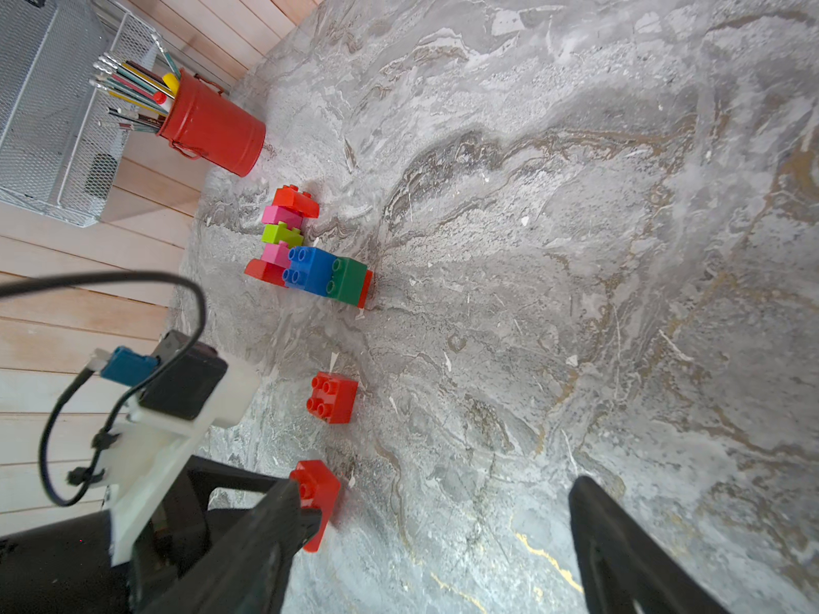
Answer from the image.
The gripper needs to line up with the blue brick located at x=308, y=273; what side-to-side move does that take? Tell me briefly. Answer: About 10.0 cm left, I think.
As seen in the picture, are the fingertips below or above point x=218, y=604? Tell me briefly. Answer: The fingertips appear above point x=218, y=604 in the picture.
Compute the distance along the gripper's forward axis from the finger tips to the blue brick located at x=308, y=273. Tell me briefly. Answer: 18.0 cm along the approach axis.
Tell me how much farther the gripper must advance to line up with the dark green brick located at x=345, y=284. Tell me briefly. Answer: About 18.2 cm, forward only.
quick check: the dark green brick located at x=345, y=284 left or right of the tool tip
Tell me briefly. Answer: For the dark green brick located at x=345, y=284, it's left.
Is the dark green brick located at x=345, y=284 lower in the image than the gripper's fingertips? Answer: No.
